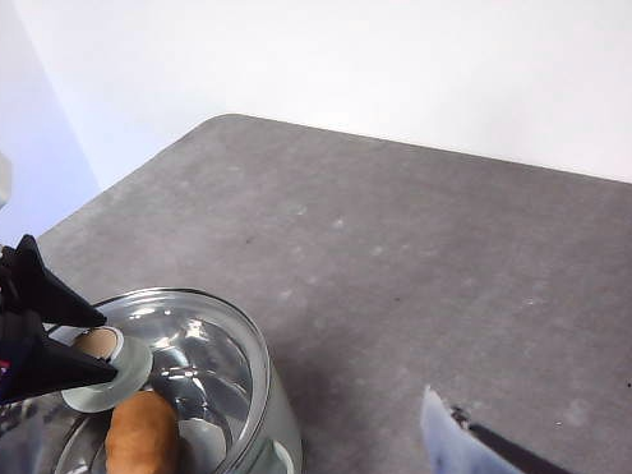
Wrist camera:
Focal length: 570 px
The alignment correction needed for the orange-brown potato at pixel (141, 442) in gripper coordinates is 7 cm left and 19 cm down.
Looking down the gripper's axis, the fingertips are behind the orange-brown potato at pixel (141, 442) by 26 cm.
